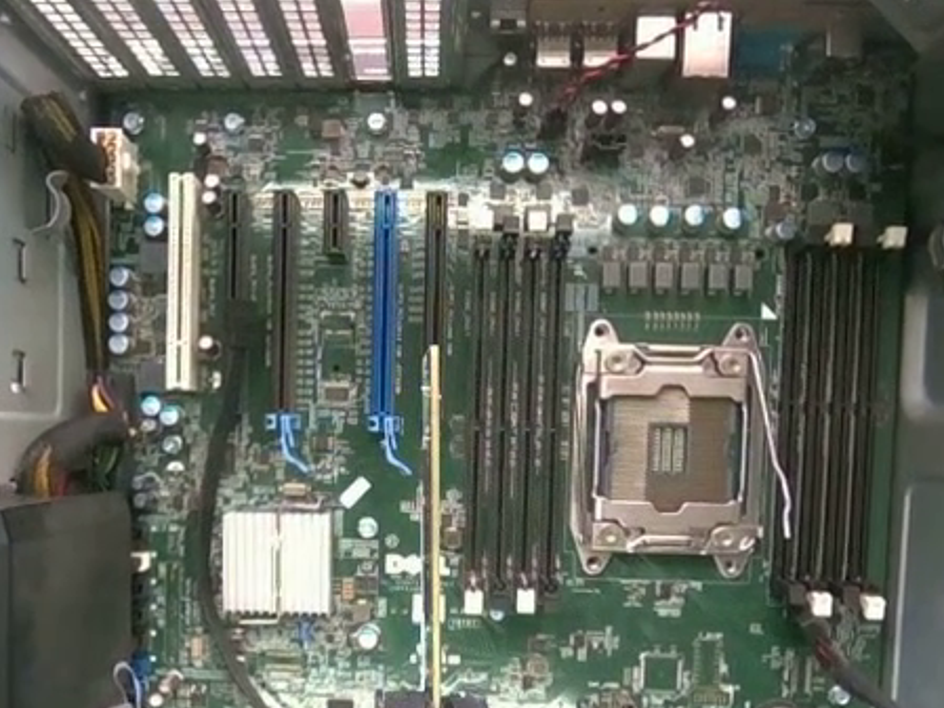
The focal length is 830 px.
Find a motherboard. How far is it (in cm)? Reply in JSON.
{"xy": [640, 267], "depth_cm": 32.8}
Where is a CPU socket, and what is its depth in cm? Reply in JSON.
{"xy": [669, 431], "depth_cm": 33.2}
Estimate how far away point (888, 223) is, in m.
0.33
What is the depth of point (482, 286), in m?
0.33
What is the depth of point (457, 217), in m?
0.33
